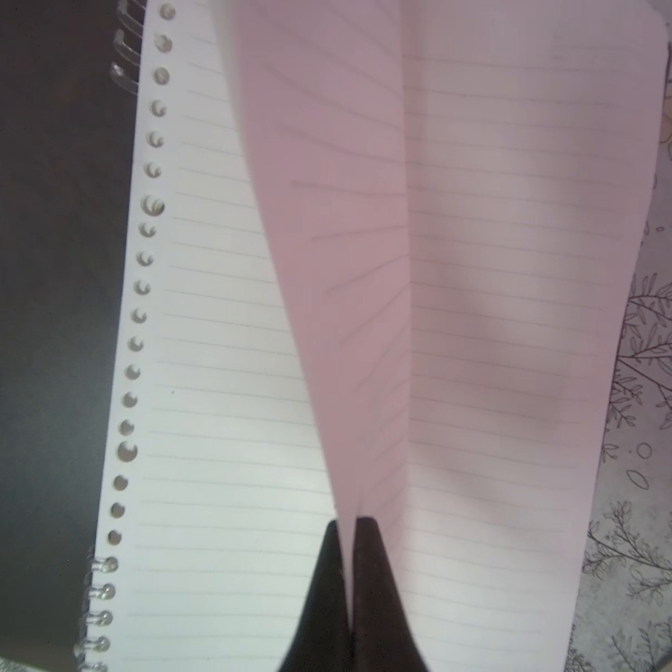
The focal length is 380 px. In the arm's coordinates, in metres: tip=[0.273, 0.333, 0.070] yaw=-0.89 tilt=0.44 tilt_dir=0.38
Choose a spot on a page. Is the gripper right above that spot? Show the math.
Page: pixel (533, 82)
Spot straight below the gripper: (338, 472)
Offset right in the image ≈ 0.064 m
Offset up in the image ≈ 0.127 m
Image right, in the arm's axes = (cos(yaw), sin(yaw)) = (cos(-0.89), sin(-0.89)) = (0.629, -0.777)
Image up, in the arm's axes = (-sin(yaw), cos(yaw)) = (0.777, 0.629)
Move = offset right × image right + offset up × image up = 0.064 × (0.629, -0.777) + 0.127 × (0.777, 0.629) = (0.139, 0.030) m
Goal = tip + move = (0.273, 0.333) + (0.139, 0.030) = (0.412, 0.363) m
Length of the move = √(0.139² + 0.030²) = 0.142 m
Lined up (within 0.02 m)? 0.142 ≥ 0.02, so no
